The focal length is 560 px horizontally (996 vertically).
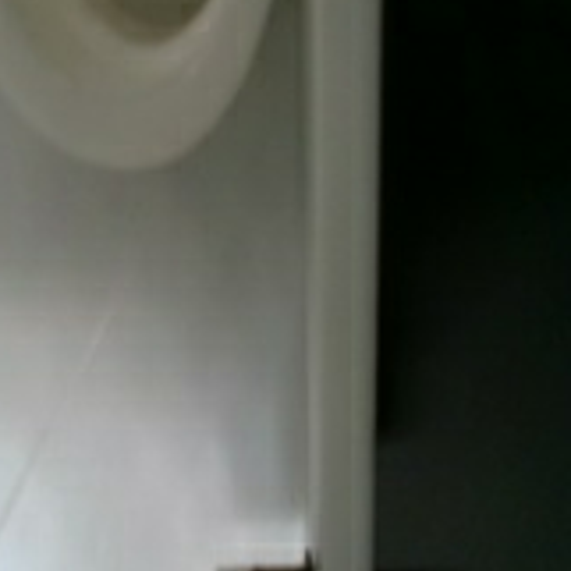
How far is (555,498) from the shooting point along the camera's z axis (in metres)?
0.113

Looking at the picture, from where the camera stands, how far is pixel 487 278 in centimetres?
10.4

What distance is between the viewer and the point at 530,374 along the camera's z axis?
108mm

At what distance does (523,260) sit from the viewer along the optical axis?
10.4cm

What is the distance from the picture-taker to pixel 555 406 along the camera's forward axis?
10.9 cm

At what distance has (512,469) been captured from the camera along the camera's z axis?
0.366ft
